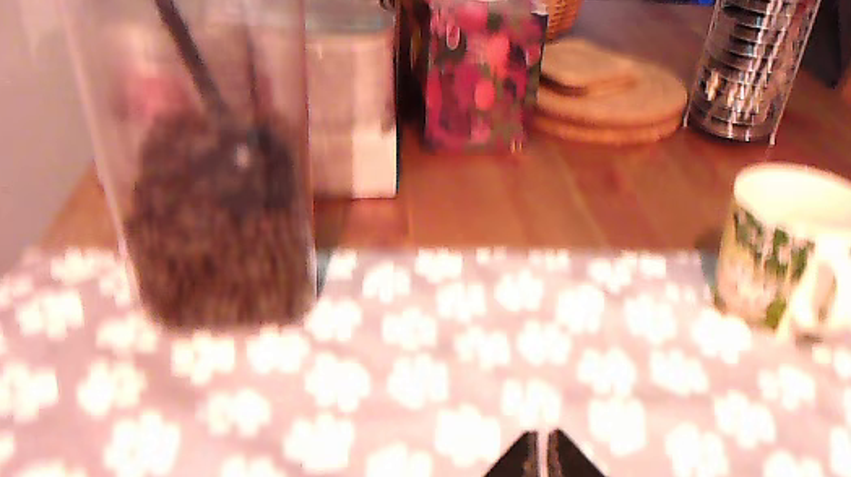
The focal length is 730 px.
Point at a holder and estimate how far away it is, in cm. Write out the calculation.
Pixel: (764, 10)
Endpoints: (707, 35), (798, 64)
Apparent size = sqrt((798 - 707)^2 + (64 - 35)^2) = 96 px
Real size: about 8.6 cm
Depth = focal length * real size / apparent size = 730 * 8.6 / 96 = 65.4 cm
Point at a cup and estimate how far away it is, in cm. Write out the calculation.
Pixel: (801, 203)
Endpoints: (777, 332), (813, 169)
Apparent size = sqrt((813 - 777)^2 + (332 - 169)^2) = 167 px
Real size: about 10.8 cm
Depth = focal length * real size / apparent size = 730 * 10.8 / 167 = 47.2 cm
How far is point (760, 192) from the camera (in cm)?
46.7
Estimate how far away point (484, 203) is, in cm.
55.8
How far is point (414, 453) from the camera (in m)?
0.347
